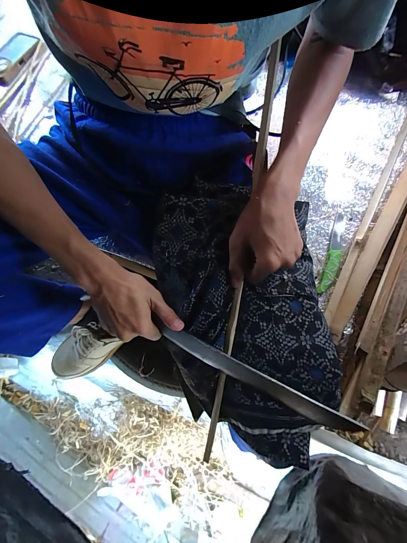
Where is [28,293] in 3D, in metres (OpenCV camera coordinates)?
(-0.266, 0.034, 0.380)

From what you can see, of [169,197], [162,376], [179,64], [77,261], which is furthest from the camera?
[162,376]

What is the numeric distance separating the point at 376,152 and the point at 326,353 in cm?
48.6

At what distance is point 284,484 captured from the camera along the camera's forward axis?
0.592m

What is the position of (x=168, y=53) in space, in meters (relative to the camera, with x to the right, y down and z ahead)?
(-0.032, -0.195, 0.223)

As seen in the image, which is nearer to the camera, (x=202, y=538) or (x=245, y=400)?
(x=245, y=400)

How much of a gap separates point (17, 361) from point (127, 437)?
0.496m

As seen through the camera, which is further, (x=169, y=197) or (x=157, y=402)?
(x=157, y=402)

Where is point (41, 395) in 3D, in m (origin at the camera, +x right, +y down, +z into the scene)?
(-0.614, 0.469, 0.948)

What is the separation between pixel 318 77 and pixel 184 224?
0.778 feet

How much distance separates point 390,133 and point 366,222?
24.4 cm

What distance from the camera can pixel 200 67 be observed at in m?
0.237

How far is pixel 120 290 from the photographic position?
12.71 inches

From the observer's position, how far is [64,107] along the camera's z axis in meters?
0.362

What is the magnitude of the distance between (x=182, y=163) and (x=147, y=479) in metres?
0.951

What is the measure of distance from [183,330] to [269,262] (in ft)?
0.471

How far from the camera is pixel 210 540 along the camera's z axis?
783 millimetres

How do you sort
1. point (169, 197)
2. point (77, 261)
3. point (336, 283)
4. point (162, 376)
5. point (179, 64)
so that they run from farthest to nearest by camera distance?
point (162, 376), point (336, 283), point (169, 197), point (77, 261), point (179, 64)

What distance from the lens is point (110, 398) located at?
35.46 inches

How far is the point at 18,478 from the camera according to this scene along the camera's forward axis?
0.457 metres

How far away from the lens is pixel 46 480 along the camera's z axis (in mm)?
787

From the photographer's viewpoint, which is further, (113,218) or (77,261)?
(113,218)

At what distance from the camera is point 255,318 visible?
32.6 cm
